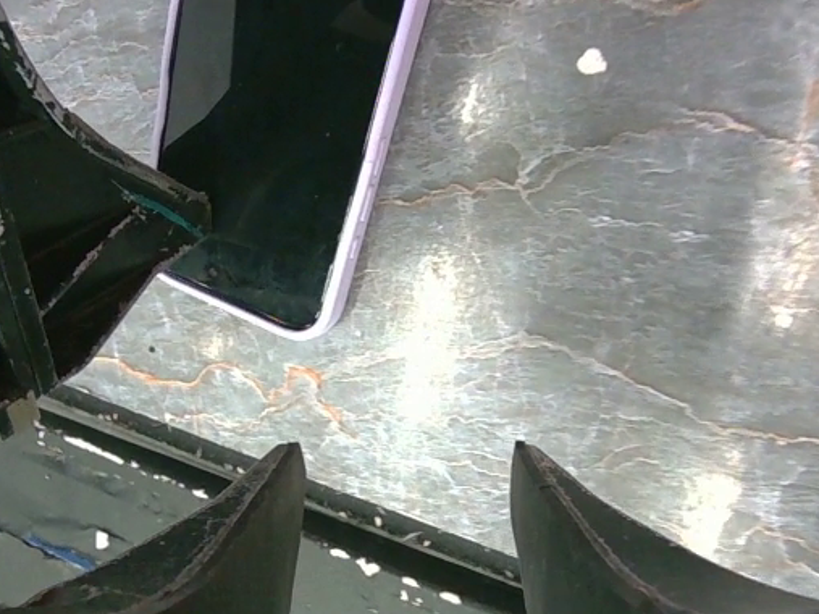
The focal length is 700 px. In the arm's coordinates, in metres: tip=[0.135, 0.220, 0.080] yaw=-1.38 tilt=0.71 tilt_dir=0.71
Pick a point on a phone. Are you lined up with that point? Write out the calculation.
Phone: pixel (288, 62)
Going straight down, the gripper lands at: (501, 374)
Error right in the image ~ -0.061 m
Error up in the image ~ 0.091 m
Image right, in the arm's axes = (cos(yaw), sin(yaw)) = (cos(-1.38), sin(-1.38)) = (0.190, -0.982)
Image up, in the arm's axes = (-sin(yaw), cos(yaw)) = (0.982, 0.190)
Move = error right * image right + error up * image up = -0.061 * (0.190, -0.982) + 0.091 * (0.982, 0.190) = (0.078, 0.077) m
New position = tip + move = (0.135, 0.220) + (0.078, 0.077) = (0.213, 0.297) m
Length of the move = sqrt(0.078**2 + 0.077**2) = 0.110 m
Lined up (within 0.02 m)? 0.110 >= 0.02, so no
